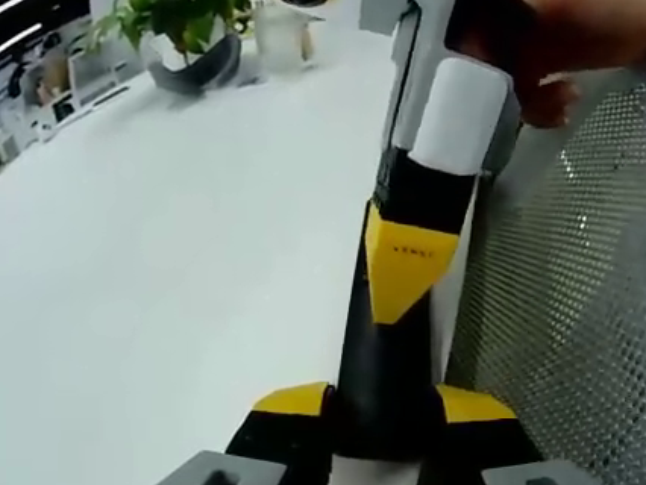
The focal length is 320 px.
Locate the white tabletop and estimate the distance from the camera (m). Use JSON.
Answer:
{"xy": [143, 291], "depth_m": 0.191}

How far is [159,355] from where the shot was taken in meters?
0.157

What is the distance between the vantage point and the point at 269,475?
5.9 cm

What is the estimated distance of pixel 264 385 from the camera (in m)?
0.140

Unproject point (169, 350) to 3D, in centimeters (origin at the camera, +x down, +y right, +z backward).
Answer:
(6.0, -8.8, -15.8)

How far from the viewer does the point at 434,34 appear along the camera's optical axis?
2.73 inches

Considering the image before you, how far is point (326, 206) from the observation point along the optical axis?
22.7 cm

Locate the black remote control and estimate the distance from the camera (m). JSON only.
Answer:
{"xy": [385, 359], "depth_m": 0.112}

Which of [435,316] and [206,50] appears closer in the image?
[435,316]

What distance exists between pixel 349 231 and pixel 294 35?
17.27 inches

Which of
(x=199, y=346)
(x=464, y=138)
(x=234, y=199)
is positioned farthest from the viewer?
(x=234, y=199)

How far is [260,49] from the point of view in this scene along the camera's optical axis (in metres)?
0.487

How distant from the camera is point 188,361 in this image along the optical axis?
153 mm

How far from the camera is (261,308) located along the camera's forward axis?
0.173m

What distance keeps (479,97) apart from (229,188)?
22.6 centimetres

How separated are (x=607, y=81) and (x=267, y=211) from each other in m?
0.234

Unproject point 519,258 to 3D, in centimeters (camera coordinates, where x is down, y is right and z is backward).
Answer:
(1.0, 10.3, -14.6)

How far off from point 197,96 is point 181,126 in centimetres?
13.8

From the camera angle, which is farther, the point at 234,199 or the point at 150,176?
the point at 150,176
